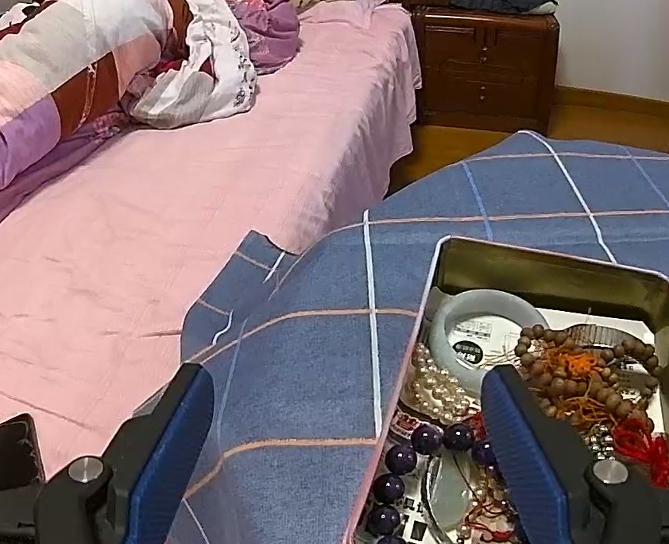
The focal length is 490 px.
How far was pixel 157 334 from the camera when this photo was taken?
49.1cm

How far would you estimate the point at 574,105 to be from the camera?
1929 mm

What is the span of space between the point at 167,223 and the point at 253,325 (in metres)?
0.39

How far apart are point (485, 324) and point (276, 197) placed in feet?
1.49

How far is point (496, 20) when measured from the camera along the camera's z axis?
148.0 cm

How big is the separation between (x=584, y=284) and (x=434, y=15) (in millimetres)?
1566

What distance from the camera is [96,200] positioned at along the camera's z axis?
0.71 meters

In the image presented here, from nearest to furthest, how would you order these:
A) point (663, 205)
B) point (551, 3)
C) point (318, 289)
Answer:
point (318, 289), point (663, 205), point (551, 3)

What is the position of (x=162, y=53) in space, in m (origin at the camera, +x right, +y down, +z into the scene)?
(-0.366, -0.454, 0.913)

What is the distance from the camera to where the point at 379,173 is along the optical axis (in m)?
1.06

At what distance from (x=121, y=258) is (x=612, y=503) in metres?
0.62

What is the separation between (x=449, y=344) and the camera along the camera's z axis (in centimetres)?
25.5

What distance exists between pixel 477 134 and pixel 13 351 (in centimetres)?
165.4

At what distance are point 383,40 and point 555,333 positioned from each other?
126.2 cm

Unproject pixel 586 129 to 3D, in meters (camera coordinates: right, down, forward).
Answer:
(1.030, -0.572, 1.749)

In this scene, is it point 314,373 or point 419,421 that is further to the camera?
point 314,373

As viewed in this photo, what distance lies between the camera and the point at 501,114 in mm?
1680

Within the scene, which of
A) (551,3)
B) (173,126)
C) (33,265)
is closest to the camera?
(33,265)

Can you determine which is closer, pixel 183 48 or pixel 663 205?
pixel 663 205

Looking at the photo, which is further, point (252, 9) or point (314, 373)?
point (252, 9)

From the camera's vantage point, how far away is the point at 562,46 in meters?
1.79

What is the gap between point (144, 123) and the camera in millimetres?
916

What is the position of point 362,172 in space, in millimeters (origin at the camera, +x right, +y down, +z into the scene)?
(53, -188, 913)
